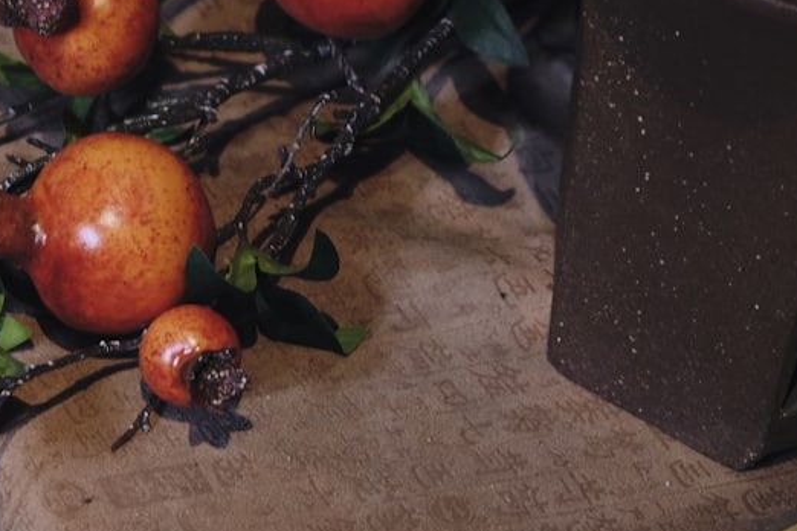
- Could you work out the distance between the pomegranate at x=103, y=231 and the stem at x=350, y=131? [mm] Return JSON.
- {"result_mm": 142}
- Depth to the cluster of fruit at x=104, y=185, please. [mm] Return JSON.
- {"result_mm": 956}
